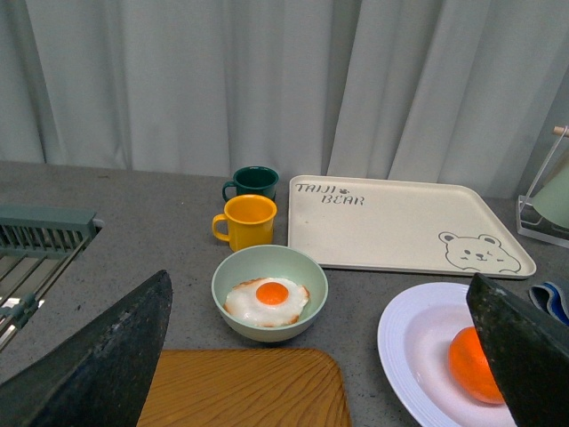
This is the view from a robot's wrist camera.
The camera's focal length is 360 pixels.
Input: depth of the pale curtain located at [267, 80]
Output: 63.4 centimetres
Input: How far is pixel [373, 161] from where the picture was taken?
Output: 71.6 centimetres
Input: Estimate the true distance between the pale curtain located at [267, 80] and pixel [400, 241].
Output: 36.4 centimetres
